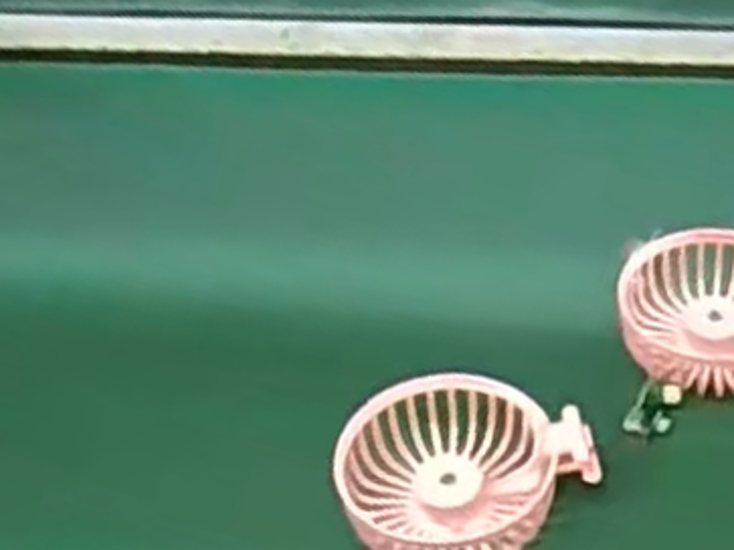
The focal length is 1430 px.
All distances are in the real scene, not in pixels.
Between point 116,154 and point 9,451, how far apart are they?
7.20 inches

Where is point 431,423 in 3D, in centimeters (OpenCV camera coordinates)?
(2.8, 6.4, 62.4)

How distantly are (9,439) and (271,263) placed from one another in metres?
0.160

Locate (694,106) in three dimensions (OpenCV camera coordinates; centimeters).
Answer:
(18.4, -9.5, 79.1)

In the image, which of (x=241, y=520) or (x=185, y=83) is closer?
(x=241, y=520)

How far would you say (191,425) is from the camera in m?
0.764

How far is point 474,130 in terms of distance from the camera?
2.608 feet

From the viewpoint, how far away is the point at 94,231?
799 mm

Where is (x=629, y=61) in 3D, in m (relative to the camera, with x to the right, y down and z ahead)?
(0.156, -0.127, 0.839)

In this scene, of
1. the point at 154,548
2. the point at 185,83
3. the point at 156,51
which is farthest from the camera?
the point at 156,51

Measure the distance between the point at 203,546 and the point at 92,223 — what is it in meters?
0.187

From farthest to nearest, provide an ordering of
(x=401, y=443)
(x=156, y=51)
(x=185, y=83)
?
(x=156, y=51) > (x=185, y=83) > (x=401, y=443)

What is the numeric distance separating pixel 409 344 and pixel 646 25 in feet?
0.897

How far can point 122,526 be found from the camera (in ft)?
2.437

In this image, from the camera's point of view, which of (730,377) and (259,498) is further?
(259,498)

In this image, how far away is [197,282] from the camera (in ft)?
2.590

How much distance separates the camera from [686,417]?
612mm

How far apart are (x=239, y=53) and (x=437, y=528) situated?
0.390 metres

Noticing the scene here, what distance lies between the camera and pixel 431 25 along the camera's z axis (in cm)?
90.4

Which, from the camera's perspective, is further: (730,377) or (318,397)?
(318,397)

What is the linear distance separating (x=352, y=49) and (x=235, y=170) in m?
0.116

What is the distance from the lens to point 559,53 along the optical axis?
0.857 m

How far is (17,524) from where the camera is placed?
2.409 feet
